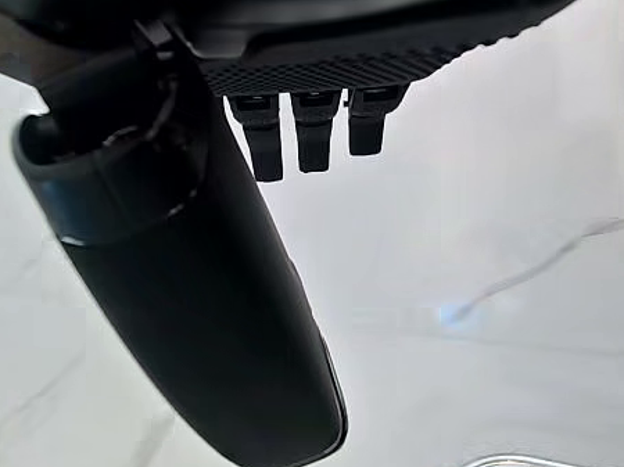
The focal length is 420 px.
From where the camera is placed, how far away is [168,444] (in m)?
0.708

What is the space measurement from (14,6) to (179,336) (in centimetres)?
5.4

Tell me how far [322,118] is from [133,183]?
0.313 feet

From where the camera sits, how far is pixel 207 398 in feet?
0.261

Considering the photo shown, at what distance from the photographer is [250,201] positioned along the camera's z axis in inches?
2.94

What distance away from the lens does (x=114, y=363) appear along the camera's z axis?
30.06 inches

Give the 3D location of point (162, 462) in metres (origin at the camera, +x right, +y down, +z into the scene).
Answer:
(-0.255, 0.388, 0.711)

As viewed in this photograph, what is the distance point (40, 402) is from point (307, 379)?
39.15 inches

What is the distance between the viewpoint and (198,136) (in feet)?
0.194

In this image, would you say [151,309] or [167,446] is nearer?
[151,309]

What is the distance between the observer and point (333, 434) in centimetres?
10.4

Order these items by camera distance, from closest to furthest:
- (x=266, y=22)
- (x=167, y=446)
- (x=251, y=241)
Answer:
1. (x=266, y=22)
2. (x=251, y=241)
3. (x=167, y=446)

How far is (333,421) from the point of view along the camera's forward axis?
0.101 metres

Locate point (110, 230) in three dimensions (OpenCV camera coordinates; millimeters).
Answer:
(-29, 0, 58)

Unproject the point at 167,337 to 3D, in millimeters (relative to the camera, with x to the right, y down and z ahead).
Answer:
(-25, 18, 71)

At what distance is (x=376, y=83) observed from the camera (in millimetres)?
82

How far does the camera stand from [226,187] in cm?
6.7

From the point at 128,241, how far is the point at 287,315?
0.034 meters

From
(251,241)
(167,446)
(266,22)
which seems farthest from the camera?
(167,446)

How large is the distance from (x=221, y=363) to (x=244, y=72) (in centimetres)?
5.1

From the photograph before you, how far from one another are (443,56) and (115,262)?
0.207 ft

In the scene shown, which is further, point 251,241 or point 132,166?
point 251,241
